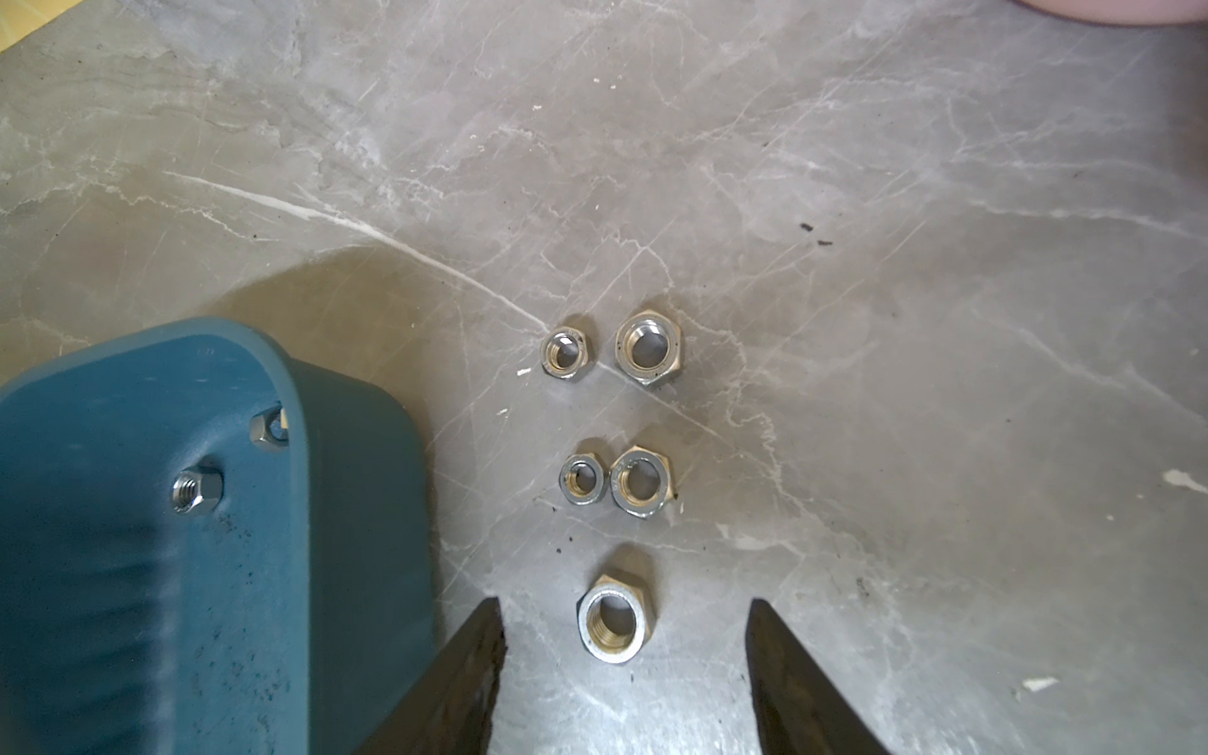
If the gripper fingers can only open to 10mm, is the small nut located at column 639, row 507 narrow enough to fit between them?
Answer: no
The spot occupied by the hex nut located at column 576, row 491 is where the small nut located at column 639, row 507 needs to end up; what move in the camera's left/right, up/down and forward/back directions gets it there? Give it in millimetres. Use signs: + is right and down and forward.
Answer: [-23, -2, 11]
